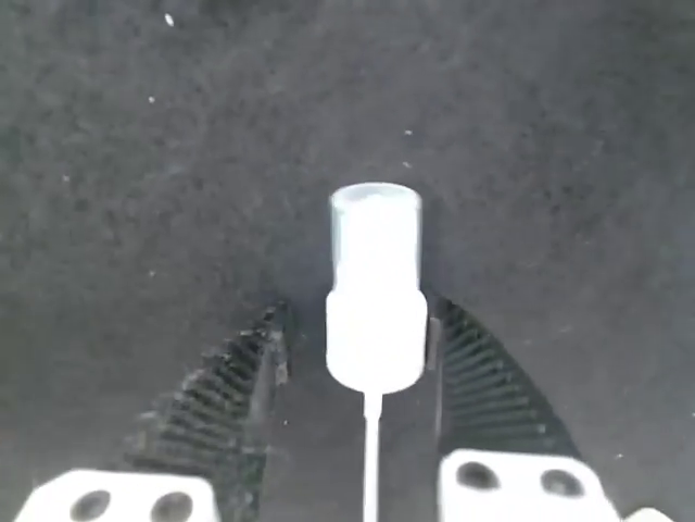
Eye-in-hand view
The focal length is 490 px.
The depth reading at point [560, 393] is 6 inches.
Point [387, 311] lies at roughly 5 inches from the camera.
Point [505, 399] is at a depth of 4 inches.
